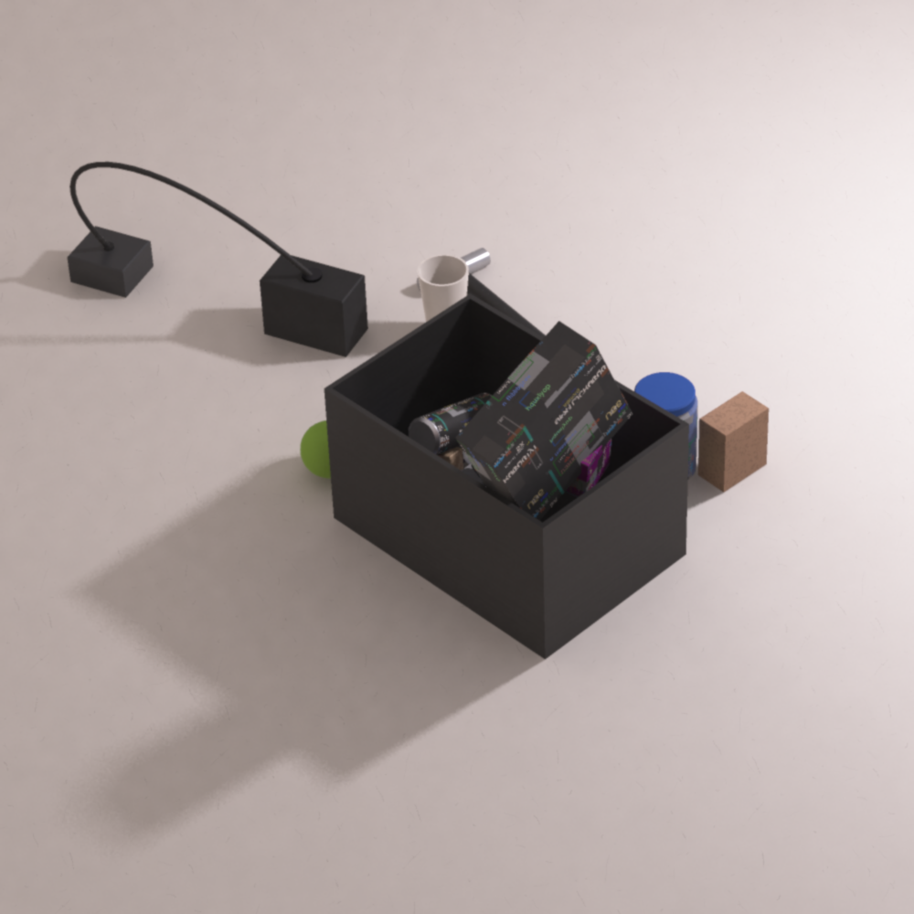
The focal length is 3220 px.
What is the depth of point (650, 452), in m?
3.93
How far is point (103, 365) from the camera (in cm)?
443.5
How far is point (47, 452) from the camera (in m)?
4.30
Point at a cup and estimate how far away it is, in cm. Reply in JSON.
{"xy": [441, 282], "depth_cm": 444.0}
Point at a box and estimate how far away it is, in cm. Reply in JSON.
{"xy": [545, 421], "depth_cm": 382.9}
